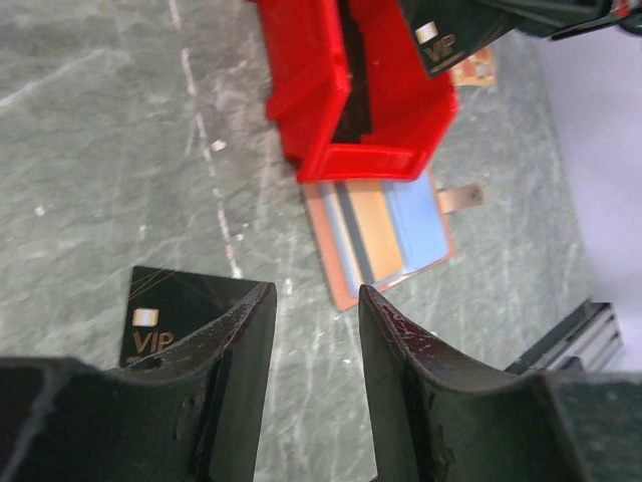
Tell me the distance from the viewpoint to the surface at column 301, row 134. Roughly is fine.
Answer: That's 26 centimetres.
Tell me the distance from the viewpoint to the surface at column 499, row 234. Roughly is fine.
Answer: That's 46 centimetres.
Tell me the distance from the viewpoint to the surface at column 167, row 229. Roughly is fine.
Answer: That's 22 centimetres.
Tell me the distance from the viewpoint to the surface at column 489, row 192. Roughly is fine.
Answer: That's 46 centimetres.
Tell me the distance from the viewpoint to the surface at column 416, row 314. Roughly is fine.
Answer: That's 35 centimetres.
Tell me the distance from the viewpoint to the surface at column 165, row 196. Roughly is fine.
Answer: That's 23 centimetres.
